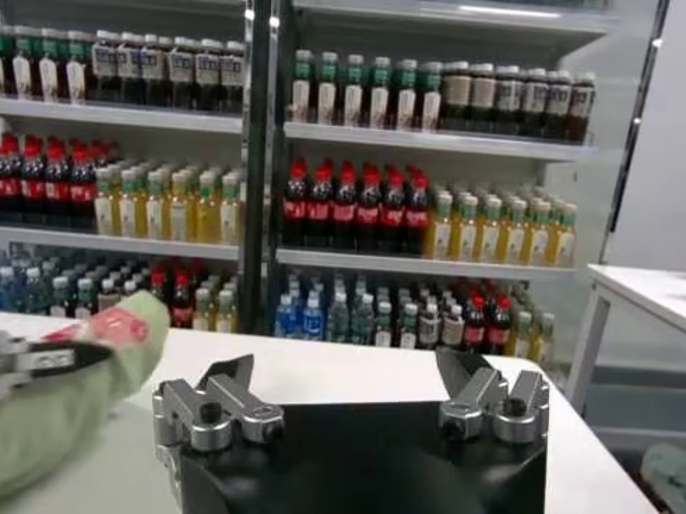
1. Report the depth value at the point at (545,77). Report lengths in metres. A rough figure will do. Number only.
1.3
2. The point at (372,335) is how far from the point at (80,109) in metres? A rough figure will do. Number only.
1.0
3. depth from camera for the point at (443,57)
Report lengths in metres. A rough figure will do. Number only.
1.5
